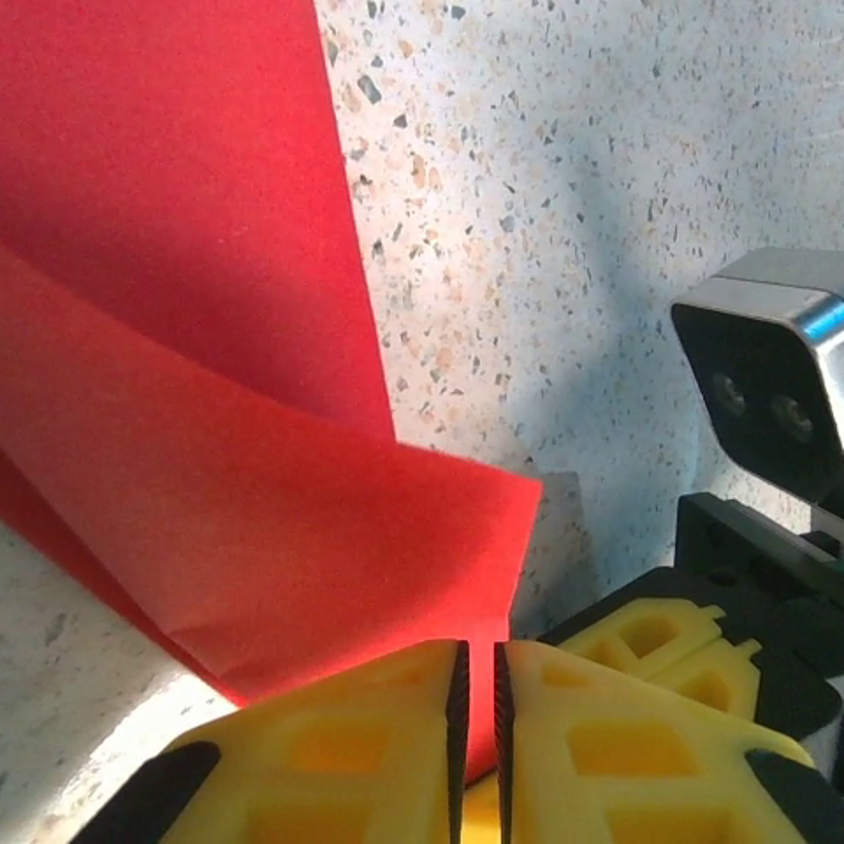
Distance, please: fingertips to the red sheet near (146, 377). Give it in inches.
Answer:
2.3 inches
